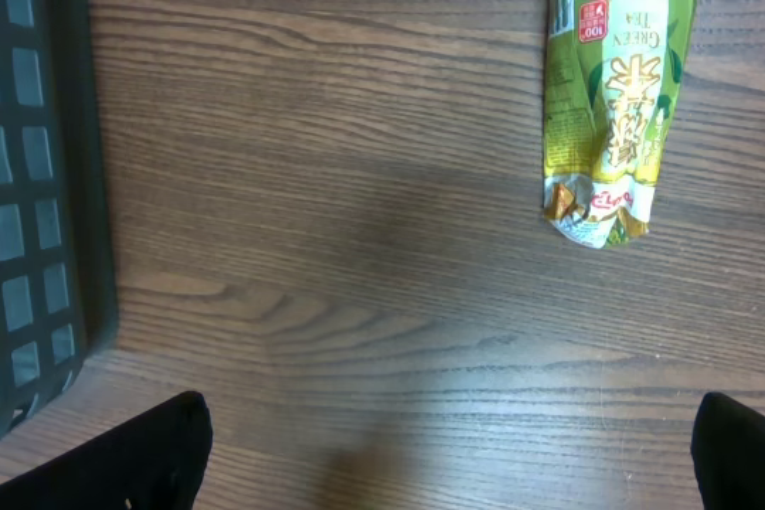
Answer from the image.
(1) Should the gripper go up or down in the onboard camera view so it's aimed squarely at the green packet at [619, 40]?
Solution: Up, in the camera frame.
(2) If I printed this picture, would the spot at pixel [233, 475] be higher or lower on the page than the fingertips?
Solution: In the picture, the spot at pixel [233, 475] appears lower than the fingertips.
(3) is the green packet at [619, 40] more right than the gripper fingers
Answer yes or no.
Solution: yes
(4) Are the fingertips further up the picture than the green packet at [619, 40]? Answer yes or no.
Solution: No.
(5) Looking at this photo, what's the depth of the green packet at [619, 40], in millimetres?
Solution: Maybe 186 millimetres.
